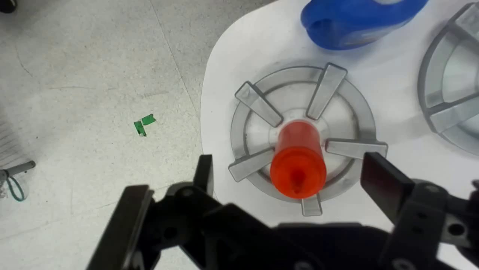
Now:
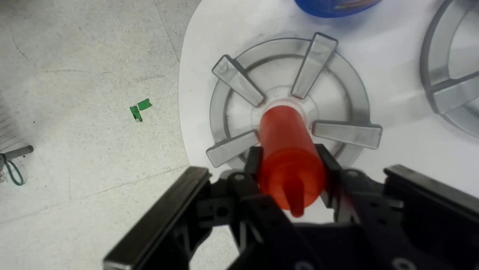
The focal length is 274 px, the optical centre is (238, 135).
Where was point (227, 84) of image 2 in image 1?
[248, 106]
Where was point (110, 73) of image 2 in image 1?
[115, 89]
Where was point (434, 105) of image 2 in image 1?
[431, 125]
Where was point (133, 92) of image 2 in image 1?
[137, 107]
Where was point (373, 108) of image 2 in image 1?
[378, 127]
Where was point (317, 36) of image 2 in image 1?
[329, 66]
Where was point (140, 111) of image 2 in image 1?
[144, 126]
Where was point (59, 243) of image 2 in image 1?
[59, 259]
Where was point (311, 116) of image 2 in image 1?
[323, 135]
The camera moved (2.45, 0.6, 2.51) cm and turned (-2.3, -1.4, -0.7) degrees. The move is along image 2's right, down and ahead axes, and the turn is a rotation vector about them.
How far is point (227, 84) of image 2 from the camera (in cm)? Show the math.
Same point in image 1: (248, 106)
Lens distortion: small
Corrected for the turn = (248, 106) rotated by (2.3, 1.4, 0.7) degrees = (255, 95)
Disparity in x = 255 − 227 = 28 px
Pixels from centre = 255 − 238 = 17 px
Depth = (focal length × move right − pixels from centre × move ahead) / disparity = (274 × 2.45 − 17 × 2.51) / 28 = (671.3 − 42.67) / 28 = 628.63 / 28 = 22.5 cm
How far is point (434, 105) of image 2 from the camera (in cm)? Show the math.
Same point in image 1: (431, 125)
Lens distortion: small
Corrected for the turn = (431, 125) rotated by (2.3, 1.4, 0.7) degrees = (442, 116)
Disparity in y = 116 − 105 = 11 px
Pixels from centre = 116 − 135 = -19 px
Depth = (focal length × move down − pixels from centre × move ahead) / disparity = (274 × 0.6 − (-19) × 2.51) / 11 = (164.4 − (-47.69)) / 11 = 212.09 / 11 = 19.3 cm
